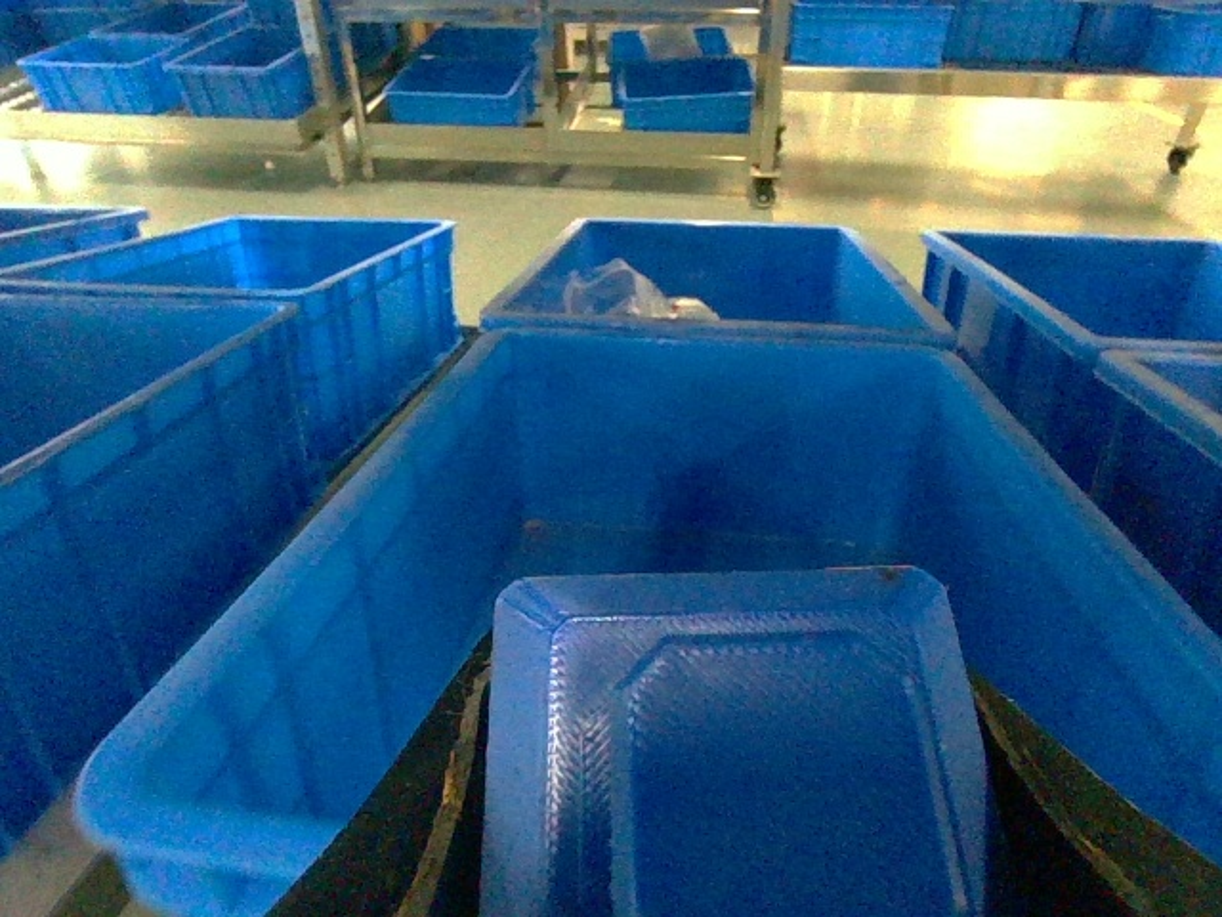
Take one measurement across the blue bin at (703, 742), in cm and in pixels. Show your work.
Actual size ≈ 4.4 cm
Endpoints: (489, 742), (980, 742)
Size in the image = 980 − 489 = 491 px
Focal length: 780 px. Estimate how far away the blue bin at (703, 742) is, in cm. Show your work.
Depth = focal length × actual size ÷ size in the image = 780 × 4.4 ÷ 491 = 7.0 cm
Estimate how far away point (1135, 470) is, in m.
0.471
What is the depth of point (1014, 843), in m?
0.068
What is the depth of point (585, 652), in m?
0.068
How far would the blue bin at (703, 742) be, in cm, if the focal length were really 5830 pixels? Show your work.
Depth = focal length × actual size ÷ size in the image = 5830 × 4.4 ÷ 491 = 52.2 cm
